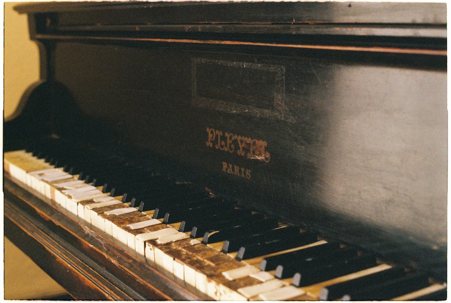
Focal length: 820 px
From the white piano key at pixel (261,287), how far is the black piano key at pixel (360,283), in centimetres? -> Straight-line distance, the white piano key at pixel (261,287) to the black piano key at pixel (360,283): 8.9 centimetres.
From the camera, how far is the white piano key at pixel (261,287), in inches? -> Along the camera's viewing axis, the white piano key at pixel (261,287) is 29.6 inches out.
